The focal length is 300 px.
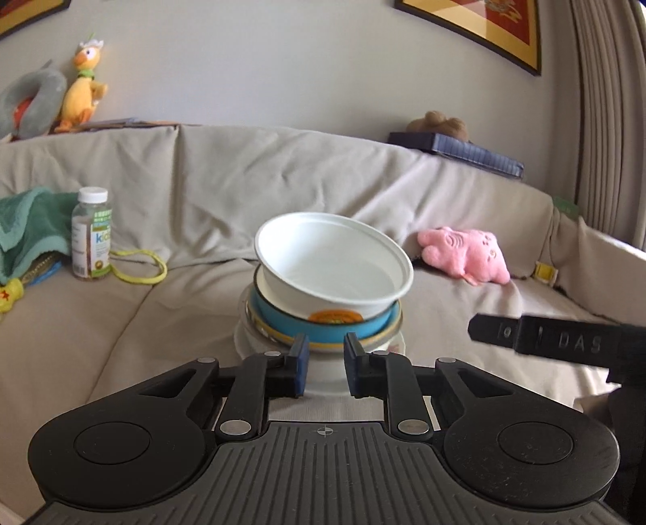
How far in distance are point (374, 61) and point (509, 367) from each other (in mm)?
876

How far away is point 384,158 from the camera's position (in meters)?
0.641

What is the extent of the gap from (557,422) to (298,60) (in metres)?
0.927

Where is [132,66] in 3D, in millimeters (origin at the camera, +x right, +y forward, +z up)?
(-559, 602, 586)

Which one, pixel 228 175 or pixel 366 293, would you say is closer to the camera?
pixel 366 293

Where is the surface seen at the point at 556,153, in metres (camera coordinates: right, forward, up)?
(1.028, 0.968, 0.497)

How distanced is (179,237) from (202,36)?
59.6 cm

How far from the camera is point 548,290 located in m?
0.663

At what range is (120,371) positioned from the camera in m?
0.272

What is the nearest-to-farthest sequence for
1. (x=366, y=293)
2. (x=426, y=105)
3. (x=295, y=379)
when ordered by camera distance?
(x=295, y=379), (x=366, y=293), (x=426, y=105)

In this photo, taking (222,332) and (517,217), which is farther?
(517,217)

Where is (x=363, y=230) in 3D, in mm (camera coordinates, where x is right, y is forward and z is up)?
(44, 328, 39)

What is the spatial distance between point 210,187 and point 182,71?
16.82 inches

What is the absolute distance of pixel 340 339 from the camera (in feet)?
0.790

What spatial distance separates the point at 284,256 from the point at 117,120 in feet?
1.919

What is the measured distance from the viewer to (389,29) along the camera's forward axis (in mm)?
725

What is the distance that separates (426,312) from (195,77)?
82.8 centimetres

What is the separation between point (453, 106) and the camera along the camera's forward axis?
856 millimetres

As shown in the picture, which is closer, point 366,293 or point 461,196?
point 366,293

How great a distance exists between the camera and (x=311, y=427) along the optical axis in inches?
2.43

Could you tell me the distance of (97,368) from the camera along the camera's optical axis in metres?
0.271

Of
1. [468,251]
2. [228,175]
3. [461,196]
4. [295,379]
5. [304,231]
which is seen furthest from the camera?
[461,196]

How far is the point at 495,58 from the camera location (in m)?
0.809
